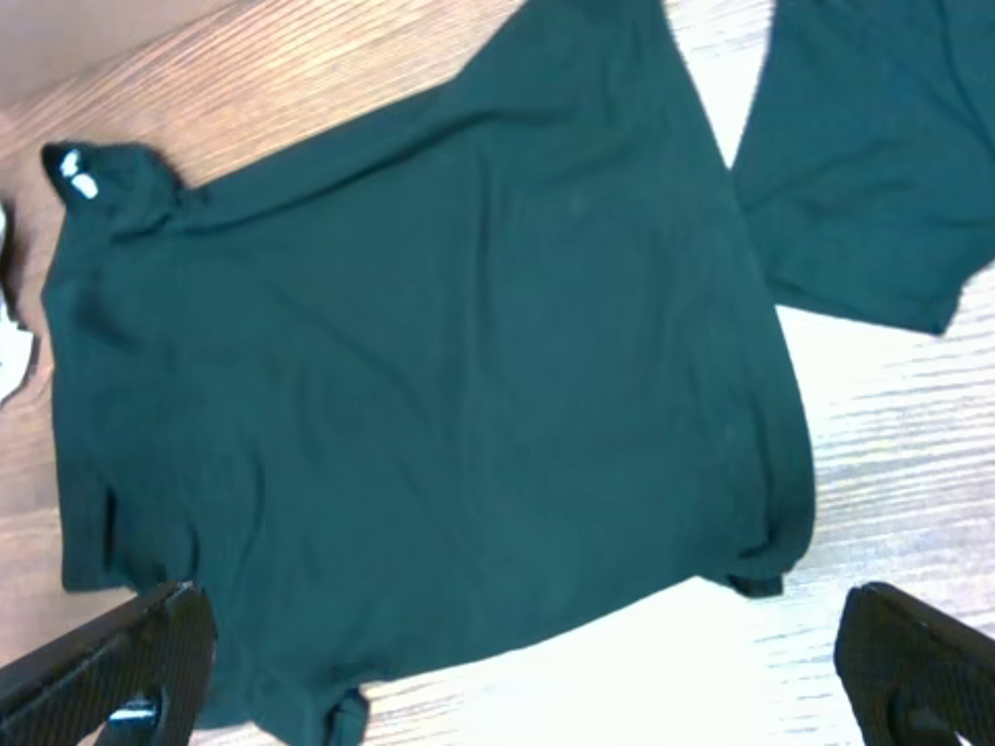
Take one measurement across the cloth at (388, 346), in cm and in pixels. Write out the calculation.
Physical span: about 40.1 cm
Opposite edges: (324, 135), (483, 656)
Span in pixels = sqrt((483 - 324)^2 + (656 - 135)^2) = 545 px
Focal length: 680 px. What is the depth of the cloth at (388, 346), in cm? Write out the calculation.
Depth = focal length * physical span / span in pixels = 680 * 40.1 / 545 = 50.0 cm
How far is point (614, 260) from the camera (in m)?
0.447
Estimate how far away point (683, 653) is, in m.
0.427
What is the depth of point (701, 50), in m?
0.434
